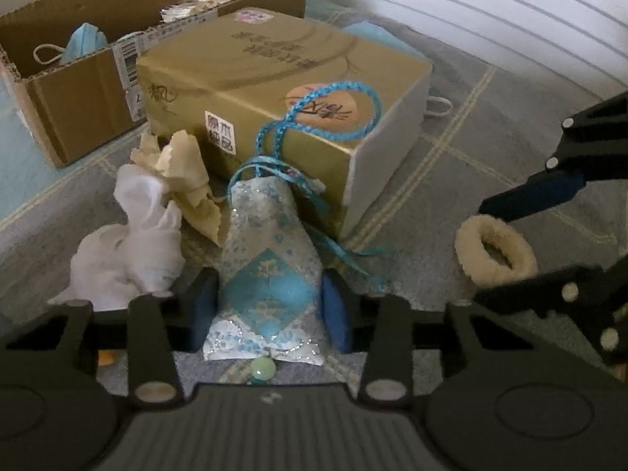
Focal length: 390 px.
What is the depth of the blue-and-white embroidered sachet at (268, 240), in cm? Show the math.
True span: about 7.0 cm
Edges: (263, 355), (271, 176)
Span in the image = sqrt((271 - 263)^2 + (355 - 176)^2) = 179 px
Distance = focal length * true span / span in the image = 390 * 7.0 / 179 = 15.3 cm
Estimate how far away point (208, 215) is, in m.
0.183
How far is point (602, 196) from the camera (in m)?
0.195
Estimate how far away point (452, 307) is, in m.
0.092
